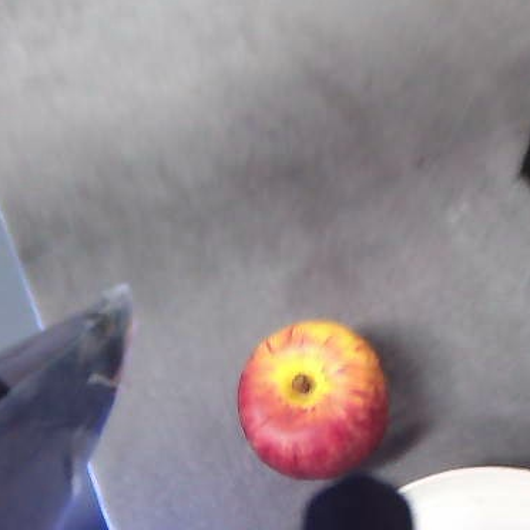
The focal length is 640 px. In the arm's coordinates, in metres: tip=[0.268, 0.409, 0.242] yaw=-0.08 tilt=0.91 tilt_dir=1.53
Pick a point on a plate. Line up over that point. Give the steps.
Plate: pixel (490, 497)
Spot straight below the gripper: (361, 446)
Gap right in the image ~ 0.058 m
Gap up in the image ~ -0.016 m
Image right, in the arm's axes = (cos(yaw), sin(yaw)) = (cos(-0.08), sin(-0.08)) = (0.997, -0.080)
Image up, in the arm's axes = (-sin(yaw), cos(yaw)) = (0.080, 0.997)
Move = gap right * image right + gap up * image up = 0.058 * (0.997, -0.080) + (-0.016) * (0.080, 0.997) = (0.057, -0.021) m
Target = tip + move = (0.268, 0.409) + (0.057, -0.021) = (0.325, 0.388) m
Distance to move = sqrt(0.057**2 + (-0.021)**2) = 0.061 m
Lined up before moving (within 0.02 m)? 0.061 >= 0.02, so no
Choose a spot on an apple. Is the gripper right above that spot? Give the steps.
Apple: pixel (314, 391)
Spot straight below the gripper: (361, 446)
Gap right in the image ~ -0.021 m
Gap up in the image ~ 0.022 m
Image right, in the arm's axes = (cos(yaw), sin(yaw)) = (cos(-0.08), sin(-0.08)) = (0.997, -0.080)
Image up, in the arm's axes = (-sin(yaw), cos(yaw)) = (0.080, 0.997)
Move = gap right * image right + gap up * image up = -0.021 * (0.997, -0.080) + 0.022 * (0.080, 0.997) = (-0.019, 0.024) m
Target = tip + move = (0.268, 0.409) + (-0.019, 0.024) = (0.249, 0.433) m
Distance to move = sqrt((-0.019)**2 + 0.024**2) = 0.031 m
Lined up (within 0.02 m)? 0.031 >= 0.02, so no
